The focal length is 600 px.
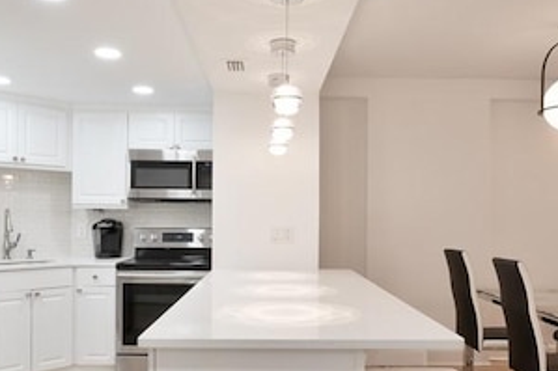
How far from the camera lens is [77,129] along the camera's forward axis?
16.9ft

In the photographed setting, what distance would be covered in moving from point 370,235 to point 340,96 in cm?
116

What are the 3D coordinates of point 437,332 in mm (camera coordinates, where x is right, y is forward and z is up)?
(458, 1726, -428)

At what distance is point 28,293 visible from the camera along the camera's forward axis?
4.31m

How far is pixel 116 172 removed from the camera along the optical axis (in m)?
5.13

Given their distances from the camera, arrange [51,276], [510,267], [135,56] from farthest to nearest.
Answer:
[51,276] → [135,56] → [510,267]

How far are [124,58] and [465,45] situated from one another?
2.19 m

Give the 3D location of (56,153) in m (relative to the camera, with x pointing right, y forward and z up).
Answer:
(-1.86, 5.06, 0.26)

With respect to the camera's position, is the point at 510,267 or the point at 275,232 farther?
the point at 275,232

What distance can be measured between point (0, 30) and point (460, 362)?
3.98 m

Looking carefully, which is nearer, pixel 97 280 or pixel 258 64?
pixel 258 64

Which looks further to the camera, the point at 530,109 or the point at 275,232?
the point at 530,109

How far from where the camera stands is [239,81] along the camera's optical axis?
3.79m

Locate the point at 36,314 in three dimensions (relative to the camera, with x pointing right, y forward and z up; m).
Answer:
(-1.78, 4.36, -0.95)

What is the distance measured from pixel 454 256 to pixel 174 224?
2.63 m

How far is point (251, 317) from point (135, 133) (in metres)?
3.50

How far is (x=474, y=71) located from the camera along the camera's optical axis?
15.5 feet

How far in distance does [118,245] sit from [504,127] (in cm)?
346

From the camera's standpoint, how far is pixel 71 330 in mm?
4592

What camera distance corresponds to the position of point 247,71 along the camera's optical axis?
356 centimetres

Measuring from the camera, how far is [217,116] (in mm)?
4137

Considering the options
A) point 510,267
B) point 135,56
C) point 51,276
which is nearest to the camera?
point 510,267

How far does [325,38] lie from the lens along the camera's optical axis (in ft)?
9.50
